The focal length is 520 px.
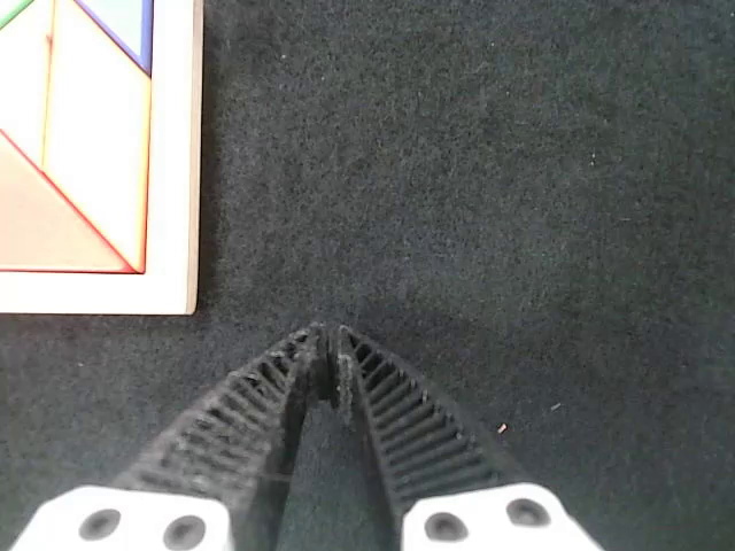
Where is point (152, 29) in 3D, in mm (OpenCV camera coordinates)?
(-53, -60, 132)

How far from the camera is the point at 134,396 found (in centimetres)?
13.0

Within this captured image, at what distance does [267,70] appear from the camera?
0.138 m

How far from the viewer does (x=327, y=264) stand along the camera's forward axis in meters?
0.133

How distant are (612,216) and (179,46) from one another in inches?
4.69

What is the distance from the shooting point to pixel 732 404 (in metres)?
0.133

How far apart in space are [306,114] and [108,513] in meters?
0.100

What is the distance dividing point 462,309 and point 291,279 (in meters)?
0.044

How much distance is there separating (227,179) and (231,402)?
6.1cm

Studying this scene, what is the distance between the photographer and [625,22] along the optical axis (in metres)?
0.141

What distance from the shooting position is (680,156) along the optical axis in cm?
13.8

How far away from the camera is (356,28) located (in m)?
0.139

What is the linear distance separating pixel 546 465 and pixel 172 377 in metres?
0.096

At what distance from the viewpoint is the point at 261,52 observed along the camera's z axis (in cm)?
13.8

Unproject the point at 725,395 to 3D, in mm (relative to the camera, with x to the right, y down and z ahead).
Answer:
(93, 33, 133)

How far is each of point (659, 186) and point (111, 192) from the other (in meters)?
0.140

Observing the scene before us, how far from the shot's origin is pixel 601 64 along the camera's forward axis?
5.51 inches

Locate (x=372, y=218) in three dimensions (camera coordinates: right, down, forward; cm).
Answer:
(0.3, -1.3, 13.4)
